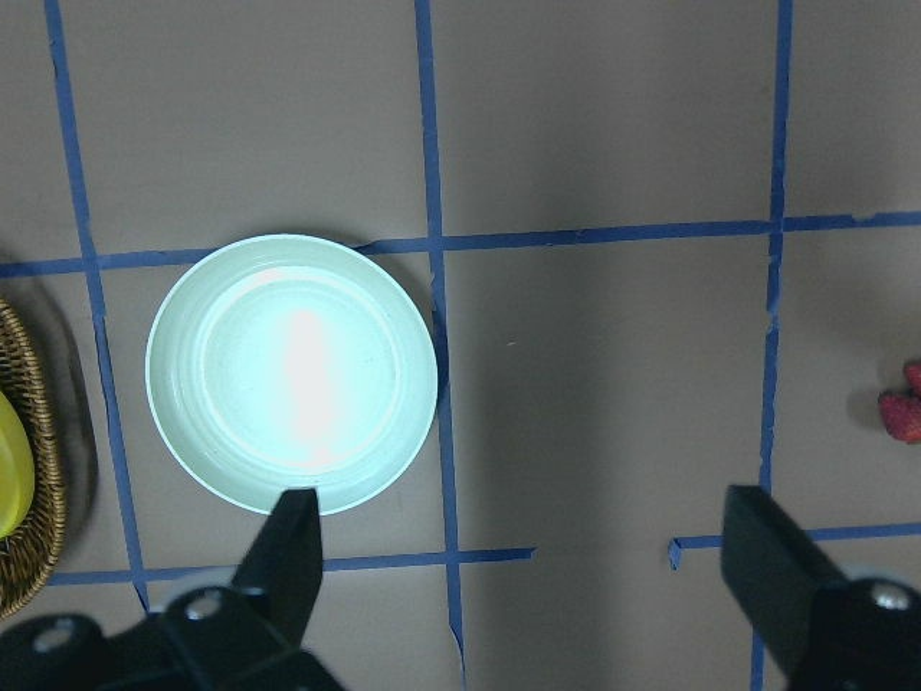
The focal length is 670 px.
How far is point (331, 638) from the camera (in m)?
0.53
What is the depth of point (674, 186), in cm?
46.4
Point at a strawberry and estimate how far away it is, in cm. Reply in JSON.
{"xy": [900, 411], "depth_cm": 48.2}
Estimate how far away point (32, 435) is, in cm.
46.3
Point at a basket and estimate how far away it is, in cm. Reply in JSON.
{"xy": [30, 553], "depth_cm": 47.9}
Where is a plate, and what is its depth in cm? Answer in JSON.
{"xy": [292, 375], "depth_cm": 47.7}
